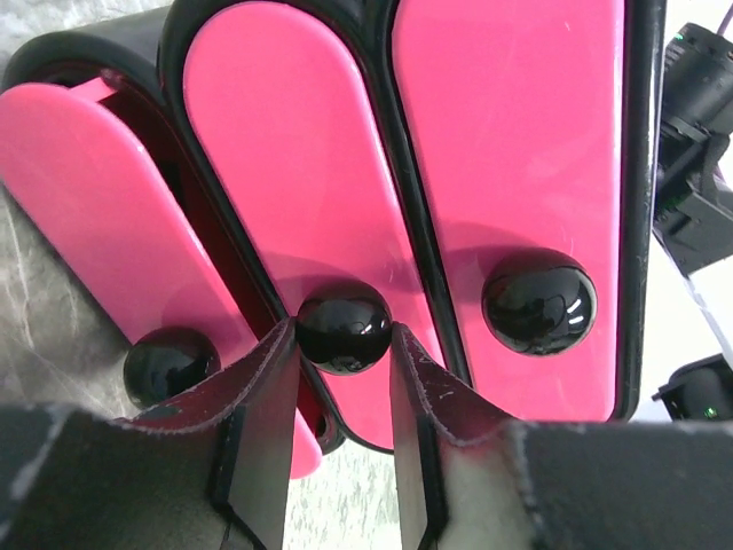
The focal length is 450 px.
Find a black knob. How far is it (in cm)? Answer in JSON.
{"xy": [538, 300], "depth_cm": 11.7}
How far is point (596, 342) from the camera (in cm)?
14.5
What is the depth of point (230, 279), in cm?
14.5
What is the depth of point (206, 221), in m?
0.137
